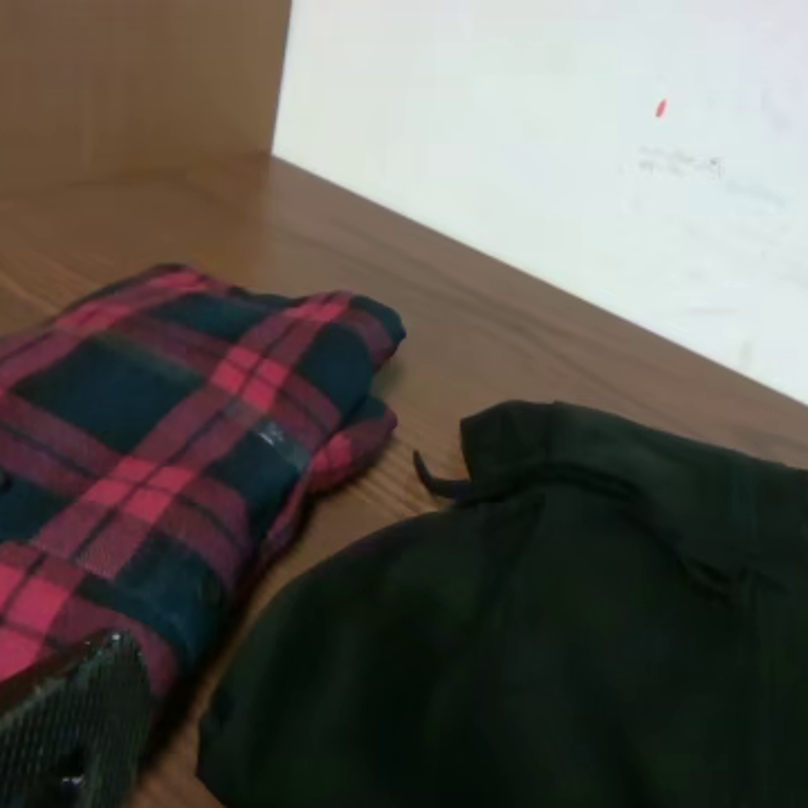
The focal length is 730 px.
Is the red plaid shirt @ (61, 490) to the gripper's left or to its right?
Left.
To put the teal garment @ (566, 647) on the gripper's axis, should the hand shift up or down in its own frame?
Down.
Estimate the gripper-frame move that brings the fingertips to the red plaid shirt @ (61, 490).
Left: 13.8 centimeters, down: 5.9 centimeters and forward: 13.3 centimeters.
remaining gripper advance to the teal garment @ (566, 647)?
About 11.8 centimeters.
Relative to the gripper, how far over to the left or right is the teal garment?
Right: 3.1 centimeters.
